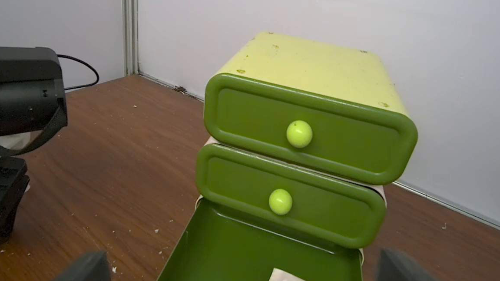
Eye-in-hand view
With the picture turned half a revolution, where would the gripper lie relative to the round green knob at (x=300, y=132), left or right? Right.
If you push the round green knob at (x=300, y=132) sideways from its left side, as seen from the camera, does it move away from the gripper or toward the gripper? Away from the gripper.
